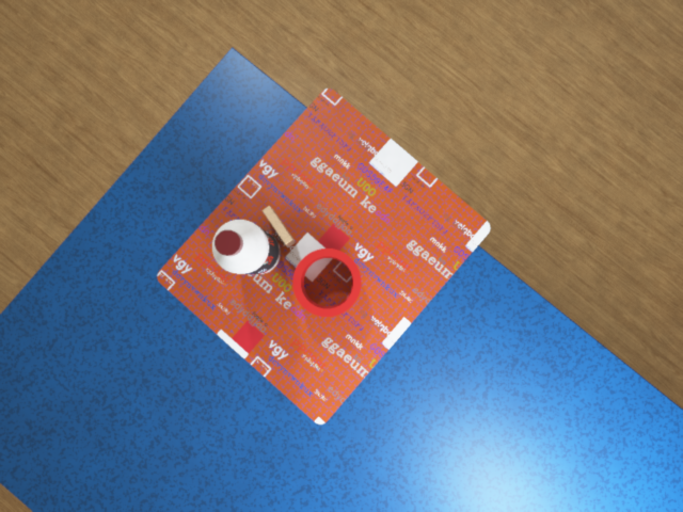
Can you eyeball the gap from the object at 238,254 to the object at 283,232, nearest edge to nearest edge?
0.010 m
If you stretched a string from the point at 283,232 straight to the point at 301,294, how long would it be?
0.096 m
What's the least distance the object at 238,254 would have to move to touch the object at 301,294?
0.035 m
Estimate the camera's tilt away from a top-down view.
3 degrees
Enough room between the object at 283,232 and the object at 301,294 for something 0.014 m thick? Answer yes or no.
Yes
